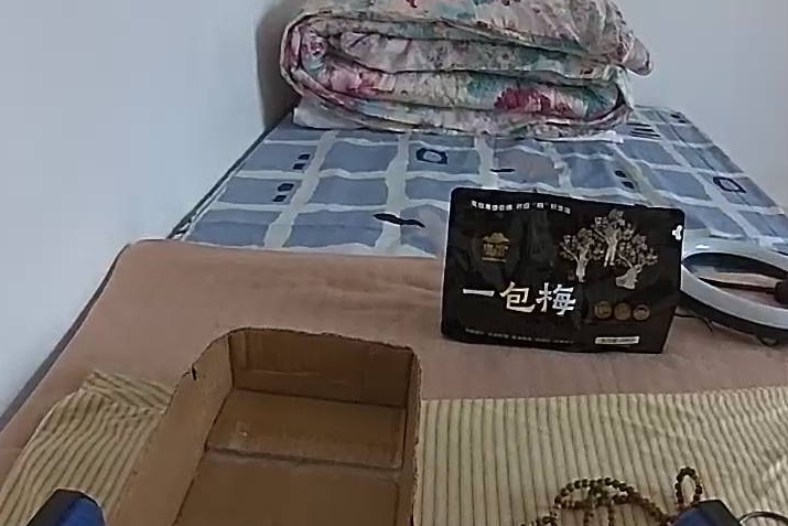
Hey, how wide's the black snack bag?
Around 0.146 m
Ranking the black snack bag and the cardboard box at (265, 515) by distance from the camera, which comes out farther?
The black snack bag
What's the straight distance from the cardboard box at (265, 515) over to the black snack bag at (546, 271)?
Around 0.350 m
